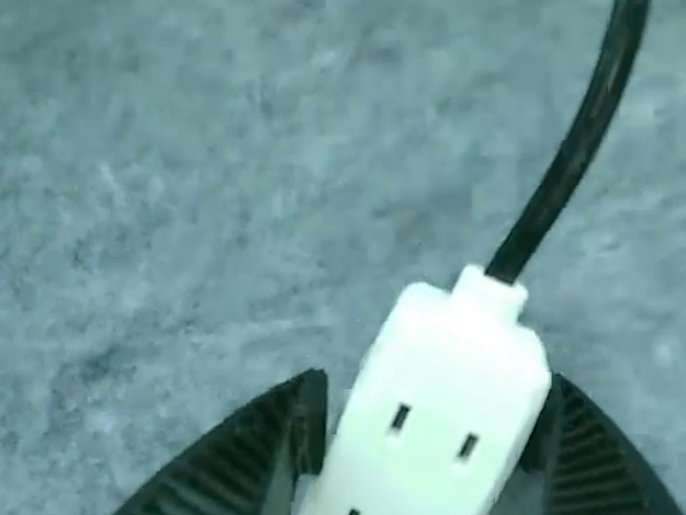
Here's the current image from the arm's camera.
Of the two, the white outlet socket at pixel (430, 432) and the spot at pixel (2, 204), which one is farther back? spot at pixel (2, 204)
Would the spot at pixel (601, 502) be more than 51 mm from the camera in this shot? yes
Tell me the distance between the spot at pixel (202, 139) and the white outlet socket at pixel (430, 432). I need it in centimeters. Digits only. 8.1
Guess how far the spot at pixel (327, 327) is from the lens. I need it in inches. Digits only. 5.4
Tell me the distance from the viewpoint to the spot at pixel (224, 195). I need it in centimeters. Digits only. 14.2
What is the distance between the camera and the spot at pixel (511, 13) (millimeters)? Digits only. 123
